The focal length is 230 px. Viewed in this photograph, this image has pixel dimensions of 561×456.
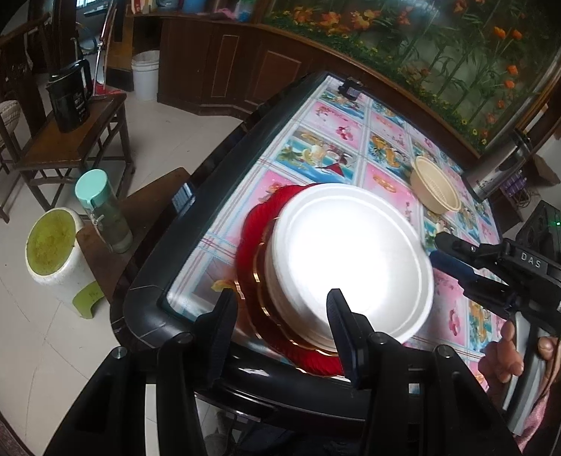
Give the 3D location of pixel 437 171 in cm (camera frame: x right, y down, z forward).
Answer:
(35.5, -13.0, 42.6)

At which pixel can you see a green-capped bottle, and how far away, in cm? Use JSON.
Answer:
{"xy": [104, 212], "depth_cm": 30.3}

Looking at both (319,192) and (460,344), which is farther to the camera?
(460,344)

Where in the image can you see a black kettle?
[69,96]

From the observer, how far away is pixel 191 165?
3.870 ft

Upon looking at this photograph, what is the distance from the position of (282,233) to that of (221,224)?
0.103 metres

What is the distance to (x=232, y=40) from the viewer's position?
1.015 metres

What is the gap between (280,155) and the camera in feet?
1.076

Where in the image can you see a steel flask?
(498, 167)

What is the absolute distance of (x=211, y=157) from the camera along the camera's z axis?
0.973 ft

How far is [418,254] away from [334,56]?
1.305 meters

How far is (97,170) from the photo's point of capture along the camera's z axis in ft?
0.923

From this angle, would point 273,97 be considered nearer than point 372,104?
Yes

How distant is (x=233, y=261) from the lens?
22.3cm

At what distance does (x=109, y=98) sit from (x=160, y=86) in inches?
32.46

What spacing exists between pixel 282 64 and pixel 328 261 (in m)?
1.394

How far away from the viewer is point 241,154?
1.004ft

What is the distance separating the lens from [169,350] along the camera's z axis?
0.065 metres

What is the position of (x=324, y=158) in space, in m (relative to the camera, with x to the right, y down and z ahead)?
(0.071, -0.113, 0.359)

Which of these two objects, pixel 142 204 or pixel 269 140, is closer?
pixel 269 140

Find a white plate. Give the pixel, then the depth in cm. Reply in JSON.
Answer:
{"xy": [352, 257], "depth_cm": 20.0}
